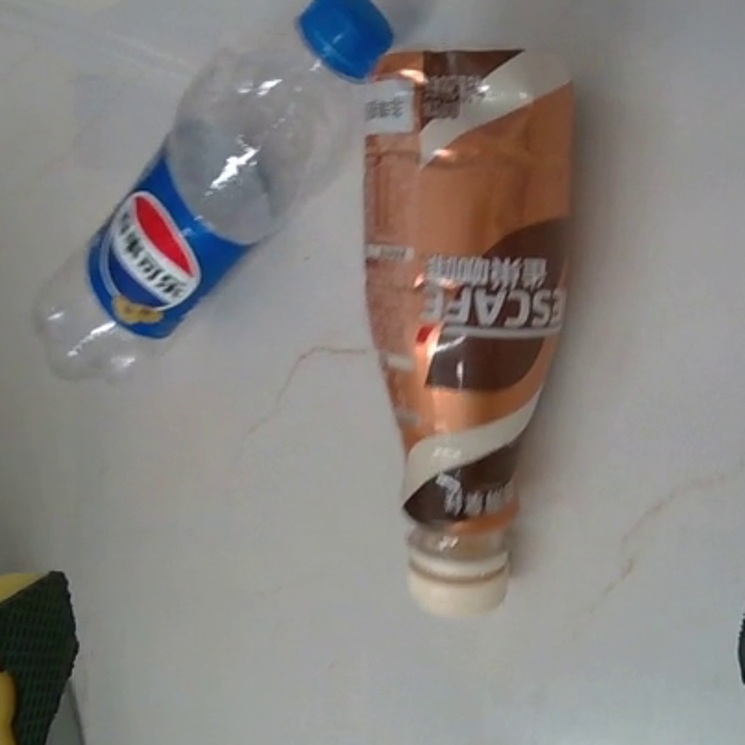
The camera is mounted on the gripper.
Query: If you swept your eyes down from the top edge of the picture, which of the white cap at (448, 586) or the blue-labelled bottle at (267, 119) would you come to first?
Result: the blue-labelled bottle
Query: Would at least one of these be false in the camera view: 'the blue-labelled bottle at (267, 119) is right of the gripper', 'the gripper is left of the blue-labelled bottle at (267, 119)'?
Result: yes
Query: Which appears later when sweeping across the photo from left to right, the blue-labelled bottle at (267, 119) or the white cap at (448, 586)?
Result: the white cap
